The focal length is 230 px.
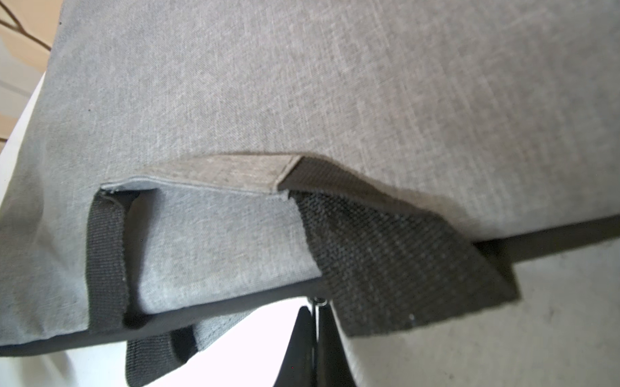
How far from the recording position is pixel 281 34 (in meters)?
0.101

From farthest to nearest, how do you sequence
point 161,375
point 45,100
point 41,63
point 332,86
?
point 41,63 > point 45,100 > point 161,375 > point 332,86

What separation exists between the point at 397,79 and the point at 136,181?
0.115 meters

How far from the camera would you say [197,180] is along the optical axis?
8.8cm

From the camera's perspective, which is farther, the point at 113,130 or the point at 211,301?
the point at 113,130

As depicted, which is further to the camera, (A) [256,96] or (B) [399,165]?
(A) [256,96]

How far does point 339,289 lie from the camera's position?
2.86 inches

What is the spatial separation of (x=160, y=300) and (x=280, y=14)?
127 mm

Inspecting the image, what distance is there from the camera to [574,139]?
0.062 metres

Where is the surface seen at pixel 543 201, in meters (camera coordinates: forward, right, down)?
(0.063, 0.063, 0.002)

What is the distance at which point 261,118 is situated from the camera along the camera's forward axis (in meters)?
0.093

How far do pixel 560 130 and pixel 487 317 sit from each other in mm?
77

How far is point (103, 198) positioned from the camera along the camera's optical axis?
4.10 inches

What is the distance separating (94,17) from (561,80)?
0.940ft

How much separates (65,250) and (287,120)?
0.132m

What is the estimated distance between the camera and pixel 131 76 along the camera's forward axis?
0.137m

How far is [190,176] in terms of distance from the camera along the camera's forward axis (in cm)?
9.1

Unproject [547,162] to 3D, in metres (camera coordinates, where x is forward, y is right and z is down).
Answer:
(0.063, 0.064, -0.008)

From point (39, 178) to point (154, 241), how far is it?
4.86 inches

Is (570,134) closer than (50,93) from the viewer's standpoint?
Yes

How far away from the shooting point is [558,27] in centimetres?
6.8

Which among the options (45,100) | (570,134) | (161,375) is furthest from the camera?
(45,100)

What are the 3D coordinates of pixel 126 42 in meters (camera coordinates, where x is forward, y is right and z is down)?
(0.148, -0.123, -0.095)
